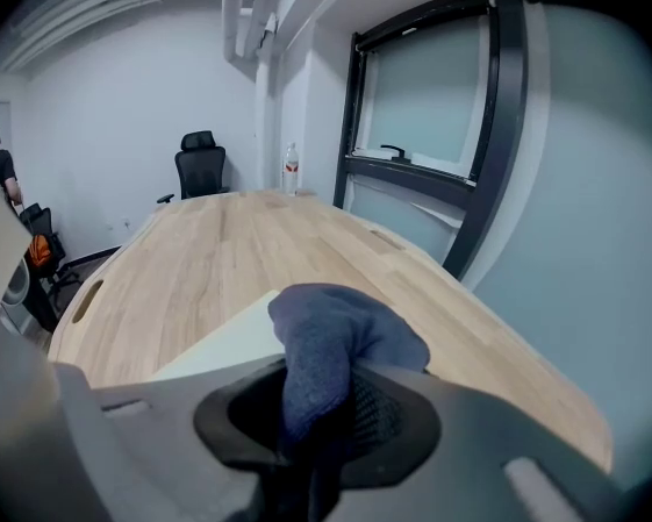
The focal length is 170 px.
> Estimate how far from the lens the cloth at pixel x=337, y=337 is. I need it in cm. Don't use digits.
Nine centimetres
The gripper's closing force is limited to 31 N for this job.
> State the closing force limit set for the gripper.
The gripper's closing force is limited to 31 N.
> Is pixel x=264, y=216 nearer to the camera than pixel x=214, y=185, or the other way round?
Pixel x=264, y=216
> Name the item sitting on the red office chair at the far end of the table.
The office chair at the far end of the table is black, not red, and no item can be seen sitting on it.
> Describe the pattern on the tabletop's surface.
The tabletop has a light wood grain made up of narrow strips in slightly different shades.
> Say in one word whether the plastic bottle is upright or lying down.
Upright
